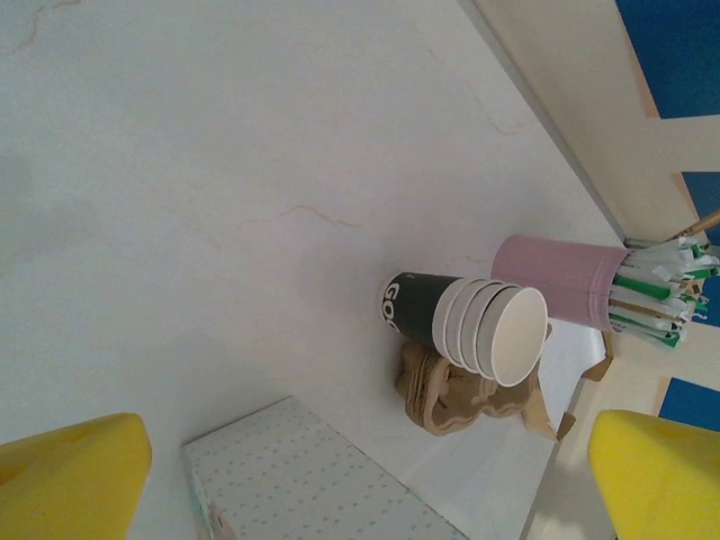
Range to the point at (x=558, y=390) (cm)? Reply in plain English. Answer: The depth of the point at (x=558, y=390) is 72.8 cm.
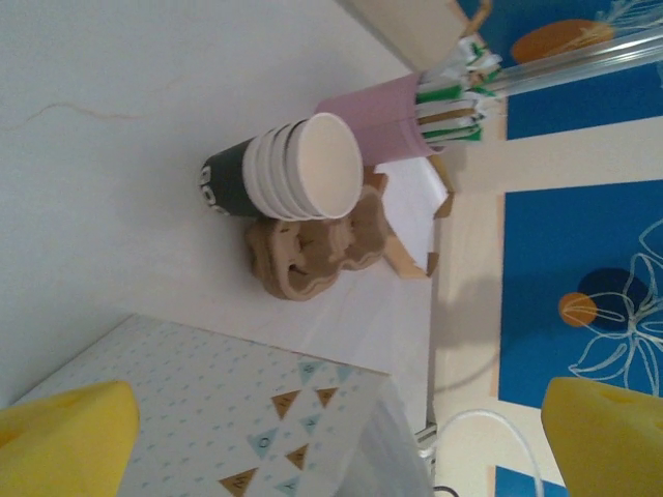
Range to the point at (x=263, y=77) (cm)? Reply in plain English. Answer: The depth of the point at (x=263, y=77) is 49.4 cm.
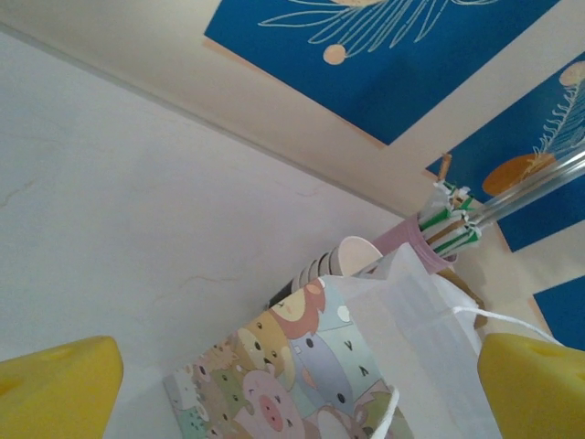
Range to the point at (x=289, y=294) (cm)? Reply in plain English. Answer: The depth of the point at (x=289, y=294) is 42.2 cm.
